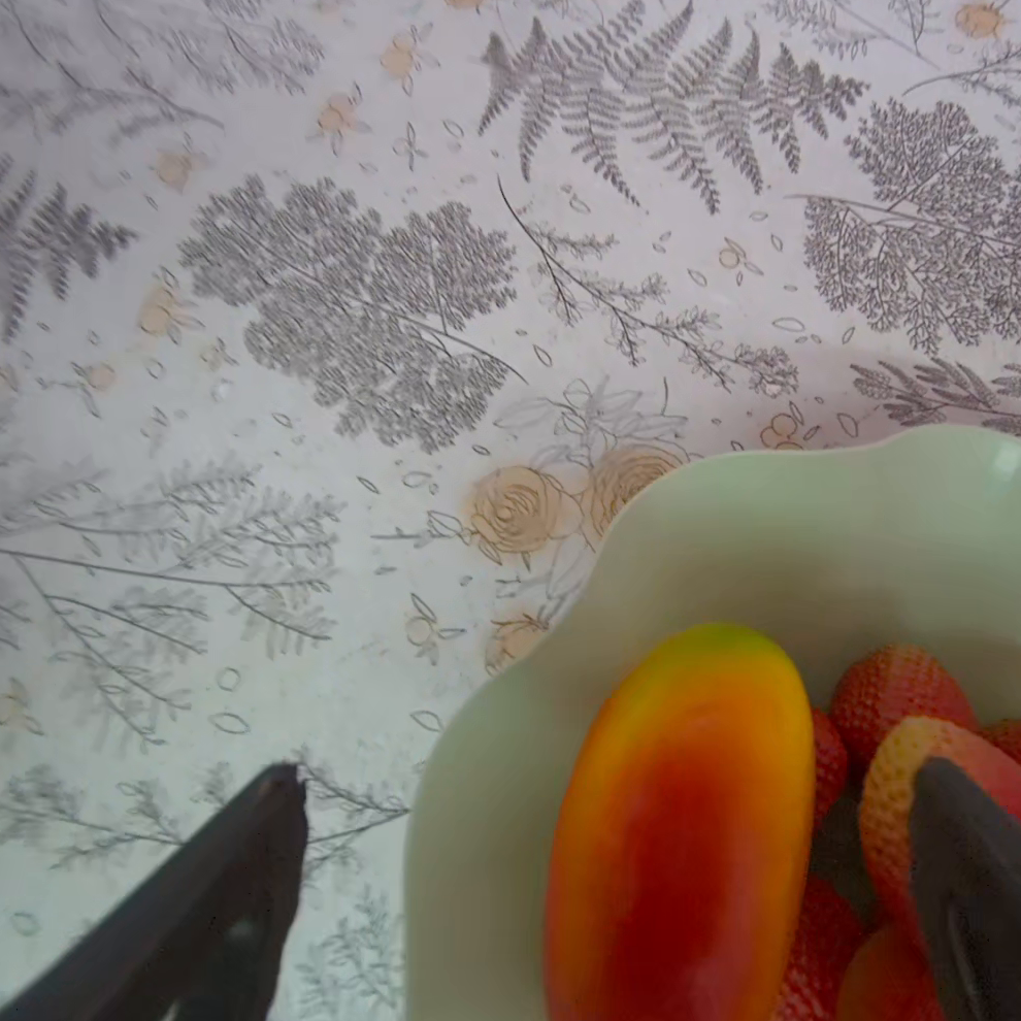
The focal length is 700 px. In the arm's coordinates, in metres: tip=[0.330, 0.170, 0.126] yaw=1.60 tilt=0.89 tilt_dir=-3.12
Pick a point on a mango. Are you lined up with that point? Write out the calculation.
Mango: at (685, 819)
Where the gripper would land, going straight down: (598, 789)
Gap right in the image ≈ 0.016 m
Gap up in the image ≈ -0.004 m
Image right, in the arm's axes = (cos(yaw), sin(yaw)) = (cos(1.60), sin(1.60)) = (-0.029, 1.000)
Image up, in the arm's axes = (-sin(yaw), cos(yaw)) = (-1.000, -0.029)
Move = gap right × image right + gap up × image up = 0.016 × (-0.029, 1.000) + (-0.004) × (-1.000, -0.029) = (0.004, 0.016) m
Target = tip + move = (0.330, 0.170) + (0.004, 0.016) = (0.334, 0.186) m
Distance to move = √(0.004² + 0.016²) = 0.016 m
Lined up (within 0.02 m)? 0.016 < 0.02, so yes
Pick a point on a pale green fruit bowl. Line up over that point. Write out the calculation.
Pale green fruit bowl: at (946, 539)
Where the gripper would land, going straight down: (598, 789)
Gap right in the image ≈ 0.086 m
Gap up in the image ≈ 0.049 m
Image right, in the arm's axes = (cos(yaw), sin(yaw)) = (cos(1.60), sin(1.60)) = (-0.029, 1.000)
Image up, in the arm's axes = (-sin(yaw), cos(yaw)) = (-1.000, -0.029)
Move = gap right × image right + gap up × image up = 0.086 × (-0.029, 1.000) + 0.049 × (-1.000, -0.029) = (-0.051, 0.085) m
Target = tip + move = (0.330, 0.170) + (-0.051, 0.085) = (0.279, 0.255) m
Distance to move = √((-0.051)² + 0.085²) = 0.099 m
Already lined up (within 0.02 m)? 0.099 ≥ 0.02, so no
